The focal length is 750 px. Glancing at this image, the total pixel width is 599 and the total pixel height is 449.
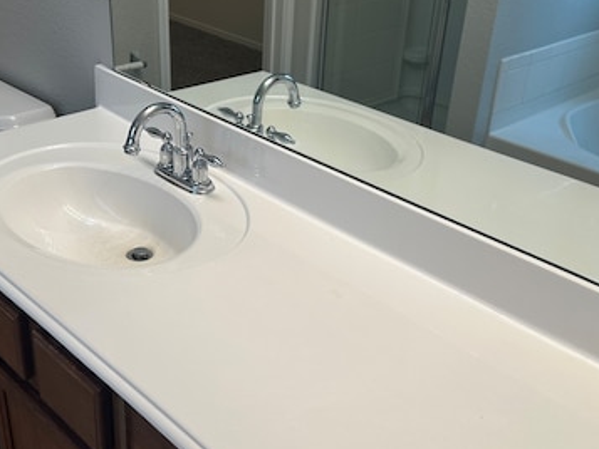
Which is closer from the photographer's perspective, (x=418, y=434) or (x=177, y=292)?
(x=418, y=434)

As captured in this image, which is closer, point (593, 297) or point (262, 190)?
point (593, 297)

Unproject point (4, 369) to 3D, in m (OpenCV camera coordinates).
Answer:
(-0.51, 0.25, 1.30)

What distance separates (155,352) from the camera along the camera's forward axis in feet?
3.27

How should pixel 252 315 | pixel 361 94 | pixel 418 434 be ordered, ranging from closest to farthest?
1. pixel 418 434
2. pixel 252 315
3. pixel 361 94

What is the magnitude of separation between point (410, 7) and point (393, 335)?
23.0 inches

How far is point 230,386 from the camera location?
37.2 inches

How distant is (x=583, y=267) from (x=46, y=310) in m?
0.76

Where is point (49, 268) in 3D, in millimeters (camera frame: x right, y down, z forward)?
(-390, 69, 1169)

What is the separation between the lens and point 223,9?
161cm

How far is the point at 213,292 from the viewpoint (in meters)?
1.13

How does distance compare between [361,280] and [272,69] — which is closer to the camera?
[361,280]

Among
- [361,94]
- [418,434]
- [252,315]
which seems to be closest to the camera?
[418,434]

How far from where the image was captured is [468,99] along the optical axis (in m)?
1.23

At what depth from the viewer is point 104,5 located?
1.77 metres

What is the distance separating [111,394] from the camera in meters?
1.02

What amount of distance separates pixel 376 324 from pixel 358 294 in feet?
0.27

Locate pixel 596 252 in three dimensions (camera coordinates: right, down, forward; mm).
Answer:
(416, 38, 1068)

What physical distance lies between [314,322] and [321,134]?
453 millimetres

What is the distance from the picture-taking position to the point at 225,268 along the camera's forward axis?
120 centimetres

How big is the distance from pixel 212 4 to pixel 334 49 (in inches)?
13.2

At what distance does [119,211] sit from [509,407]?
2.93 feet

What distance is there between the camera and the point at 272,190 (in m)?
1.44
